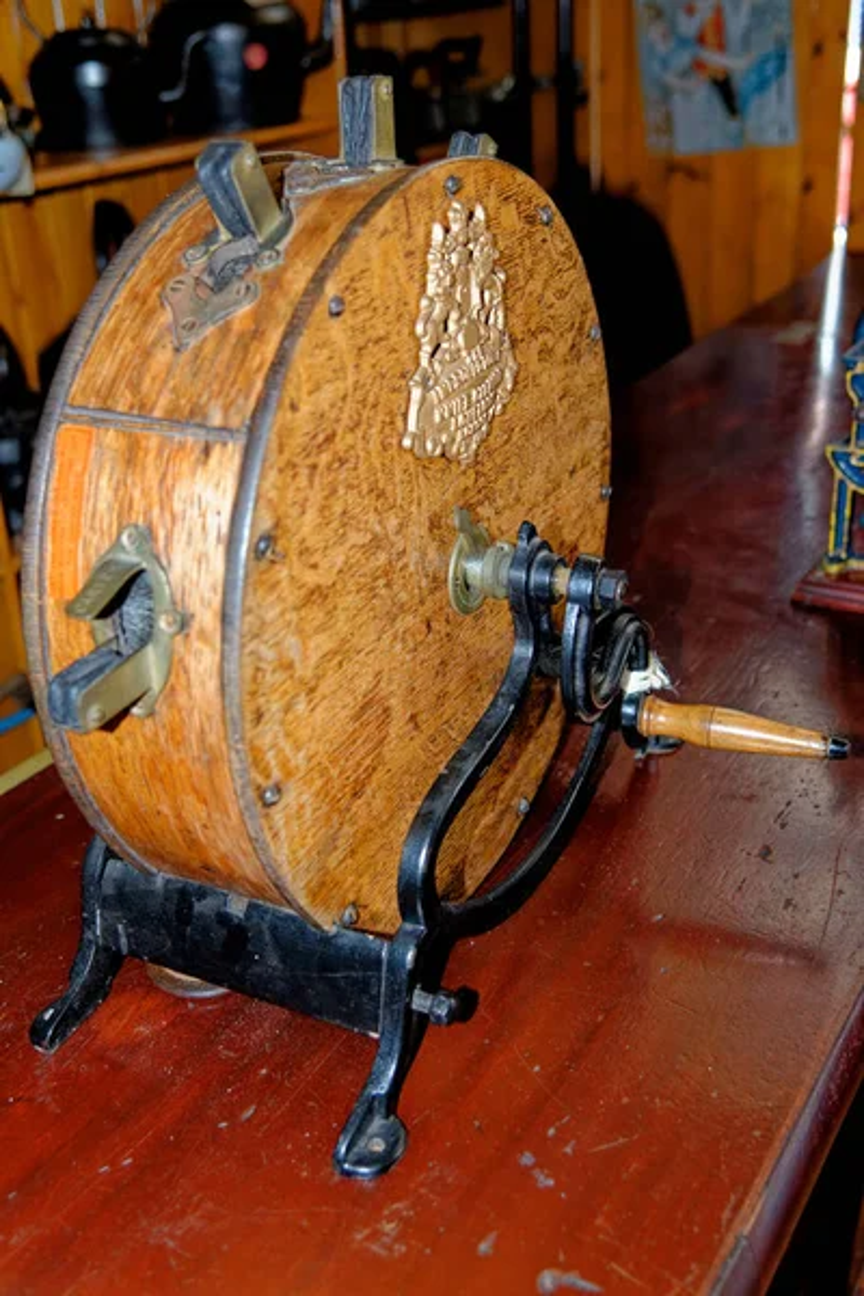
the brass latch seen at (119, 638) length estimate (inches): 4
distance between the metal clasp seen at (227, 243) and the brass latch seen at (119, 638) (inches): 7
